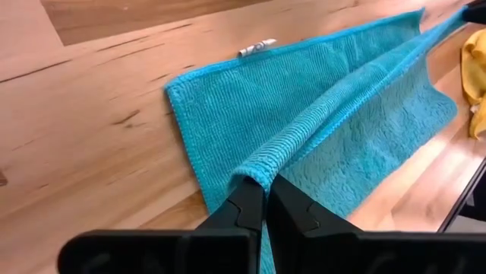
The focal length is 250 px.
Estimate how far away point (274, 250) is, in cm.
8.4
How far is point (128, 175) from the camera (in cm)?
12.5
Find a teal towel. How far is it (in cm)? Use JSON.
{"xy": [317, 110], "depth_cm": 16.4}
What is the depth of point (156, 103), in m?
0.131
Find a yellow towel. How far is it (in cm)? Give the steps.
Pixel: (473, 68)
Opposite edges: (473, 33), (473, 137)
Apparent size = 137 − 33 = 104 px
Physical size ≈ 15.6 cm
Distance = focal length × physical size ÷ apparent size = 250 × 15.6 ÷ 104 = 37.5 cm
